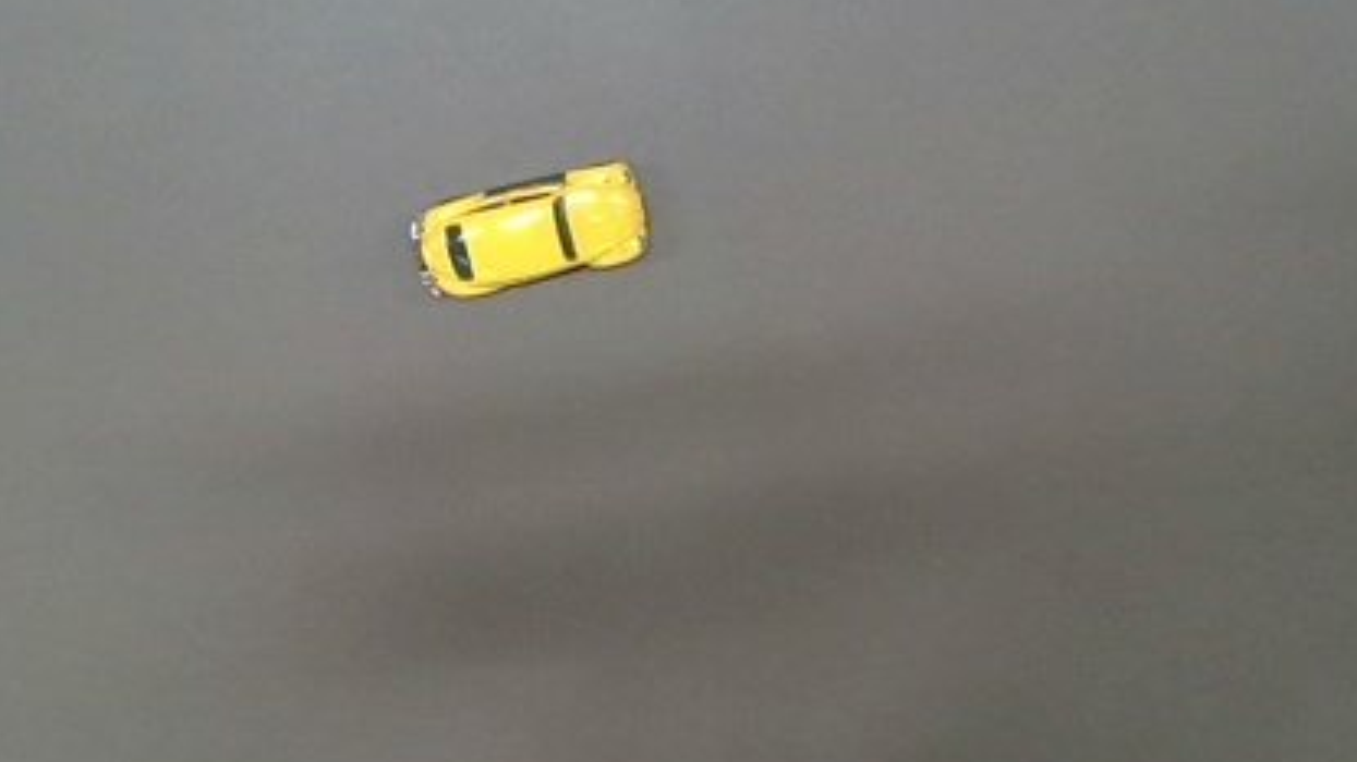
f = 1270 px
length (the yellow beetle car):
11 centimeters.
distance from camera to the yellow beetle car:
58 centimeters.
the yellow beetle car span across:
5 centimeters.
